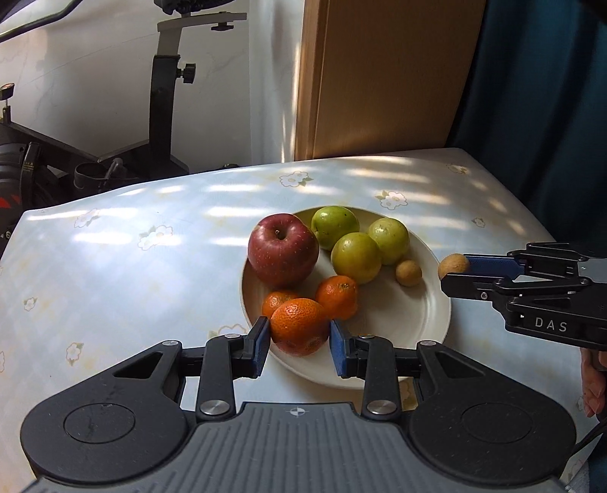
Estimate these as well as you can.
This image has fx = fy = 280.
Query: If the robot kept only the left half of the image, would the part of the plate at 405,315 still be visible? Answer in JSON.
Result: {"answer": "no"}
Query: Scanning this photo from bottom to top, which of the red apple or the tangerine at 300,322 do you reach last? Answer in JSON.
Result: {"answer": "the red apple"}
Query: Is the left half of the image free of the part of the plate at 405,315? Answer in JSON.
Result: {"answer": "yes"}
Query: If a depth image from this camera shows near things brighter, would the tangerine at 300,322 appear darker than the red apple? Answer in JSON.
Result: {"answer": "no"}
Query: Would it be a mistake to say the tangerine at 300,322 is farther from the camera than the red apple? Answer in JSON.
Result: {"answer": "yes"}
